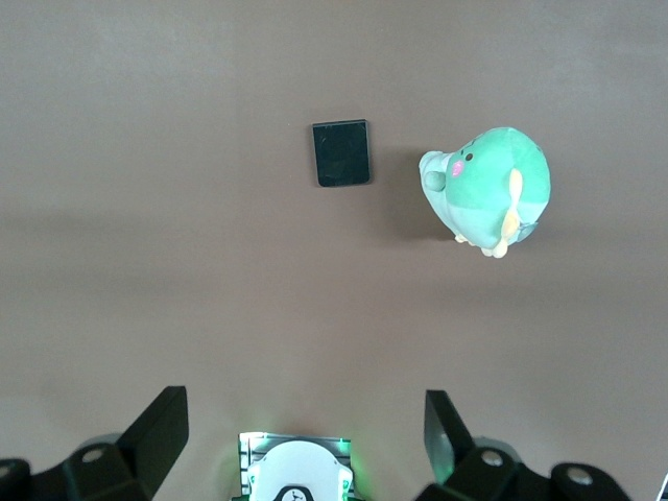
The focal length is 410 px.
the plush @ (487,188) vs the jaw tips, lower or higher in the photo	higher
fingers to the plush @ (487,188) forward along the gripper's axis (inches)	9.1
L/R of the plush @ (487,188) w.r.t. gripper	right
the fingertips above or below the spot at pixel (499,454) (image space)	above
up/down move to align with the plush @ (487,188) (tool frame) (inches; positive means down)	-3.7
